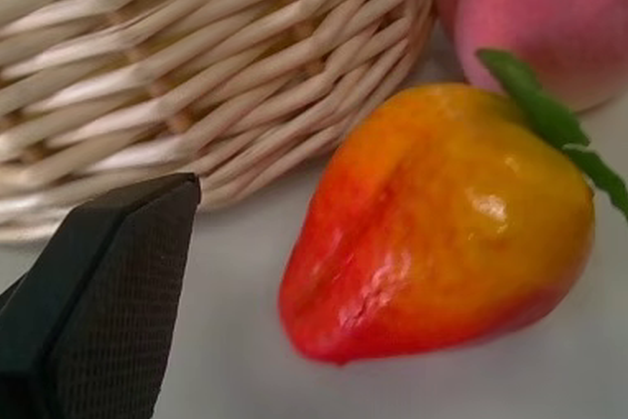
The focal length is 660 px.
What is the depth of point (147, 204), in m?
0.086
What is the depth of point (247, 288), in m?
0.168
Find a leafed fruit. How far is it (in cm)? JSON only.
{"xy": [449, 214], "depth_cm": 12.6}
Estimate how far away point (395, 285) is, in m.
0.129
